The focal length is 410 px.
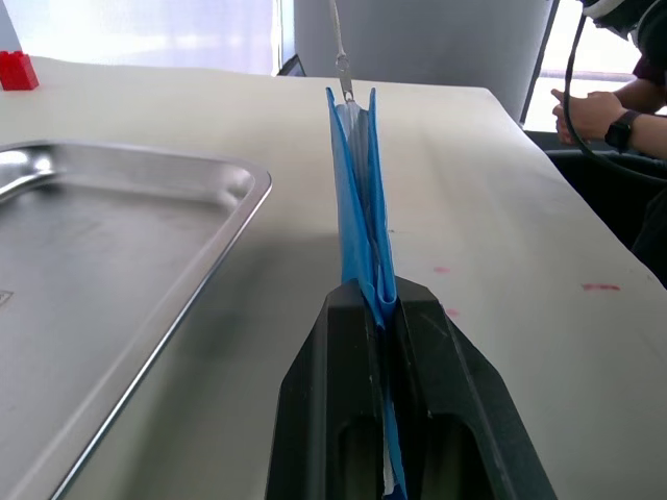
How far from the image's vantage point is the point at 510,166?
38.9 centimetres

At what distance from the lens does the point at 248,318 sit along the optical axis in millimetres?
202

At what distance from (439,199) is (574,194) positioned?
0.389ft

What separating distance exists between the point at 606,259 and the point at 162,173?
1.024 feet

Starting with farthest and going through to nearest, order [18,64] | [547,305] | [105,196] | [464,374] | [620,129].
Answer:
[620,129] → [18,64] → [105,196] → [547,305] → [464,374]

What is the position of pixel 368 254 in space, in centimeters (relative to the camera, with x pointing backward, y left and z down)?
(-8.8, -0.7, 0.1)

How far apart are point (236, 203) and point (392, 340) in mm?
235

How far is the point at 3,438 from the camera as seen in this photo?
0.15 metres

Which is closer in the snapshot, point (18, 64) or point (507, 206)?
point (507, 206)

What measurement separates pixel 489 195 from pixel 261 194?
0.632 feet

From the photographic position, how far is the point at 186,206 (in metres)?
0.29

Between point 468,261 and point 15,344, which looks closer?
point 15,344

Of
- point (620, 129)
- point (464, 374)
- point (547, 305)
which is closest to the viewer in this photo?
point (464, 374)

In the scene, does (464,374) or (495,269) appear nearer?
(464,374)

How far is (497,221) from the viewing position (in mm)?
304

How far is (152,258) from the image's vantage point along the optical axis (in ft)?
0.78

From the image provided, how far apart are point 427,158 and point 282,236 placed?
200 mm

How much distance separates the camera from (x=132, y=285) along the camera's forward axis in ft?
0.71

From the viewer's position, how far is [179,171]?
0.29 meters

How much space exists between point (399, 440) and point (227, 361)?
12.5cm

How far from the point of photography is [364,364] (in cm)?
6.4

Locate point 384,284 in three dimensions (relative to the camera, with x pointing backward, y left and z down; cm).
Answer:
(-8.2, -1.0, 0.7)

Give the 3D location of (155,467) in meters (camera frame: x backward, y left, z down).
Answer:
(-0.143, 0.063, 0.076)
